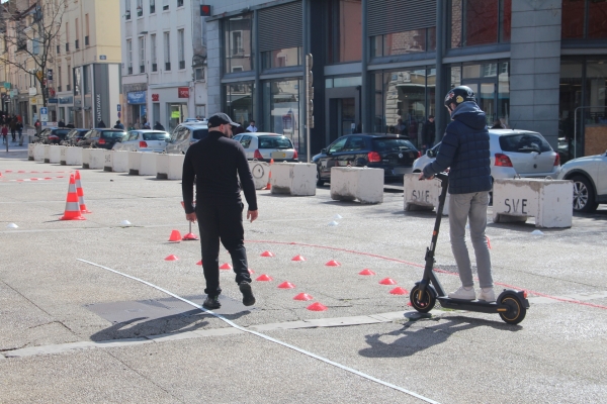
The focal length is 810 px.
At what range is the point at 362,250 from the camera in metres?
11.0

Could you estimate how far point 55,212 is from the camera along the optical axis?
15523 millimetres

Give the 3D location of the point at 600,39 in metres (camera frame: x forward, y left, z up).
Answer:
(23.80, -8.69, 4.75)

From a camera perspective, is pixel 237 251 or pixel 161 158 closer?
pixel 237 251

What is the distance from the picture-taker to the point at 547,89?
78.1 feet

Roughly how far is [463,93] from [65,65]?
219 feet

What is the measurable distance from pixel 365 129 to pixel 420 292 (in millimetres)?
24710

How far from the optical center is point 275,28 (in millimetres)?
37094

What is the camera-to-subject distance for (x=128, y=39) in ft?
186

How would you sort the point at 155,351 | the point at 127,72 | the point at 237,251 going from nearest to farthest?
the point at 155,351 < the point at 237,251 < the point at 127,72

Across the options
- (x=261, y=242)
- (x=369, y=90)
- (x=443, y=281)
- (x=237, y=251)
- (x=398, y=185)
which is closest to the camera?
(x=237, y=251)

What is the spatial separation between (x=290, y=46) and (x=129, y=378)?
31736 millimetres

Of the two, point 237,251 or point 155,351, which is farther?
point 237,251

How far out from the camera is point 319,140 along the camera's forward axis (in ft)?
117

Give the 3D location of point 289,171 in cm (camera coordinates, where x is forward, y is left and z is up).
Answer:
(1925, 32, 73)

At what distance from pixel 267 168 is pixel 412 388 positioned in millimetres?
15928

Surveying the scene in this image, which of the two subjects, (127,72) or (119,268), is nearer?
(119,268)

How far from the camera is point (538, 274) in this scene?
30.6ft

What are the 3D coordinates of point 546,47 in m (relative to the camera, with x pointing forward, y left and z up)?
(23.70, -7.09, 4.50)

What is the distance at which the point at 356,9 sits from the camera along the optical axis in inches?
1298

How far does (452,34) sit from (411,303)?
69.9 ft

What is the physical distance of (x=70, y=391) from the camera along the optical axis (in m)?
5.17

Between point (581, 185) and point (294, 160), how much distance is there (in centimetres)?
1129
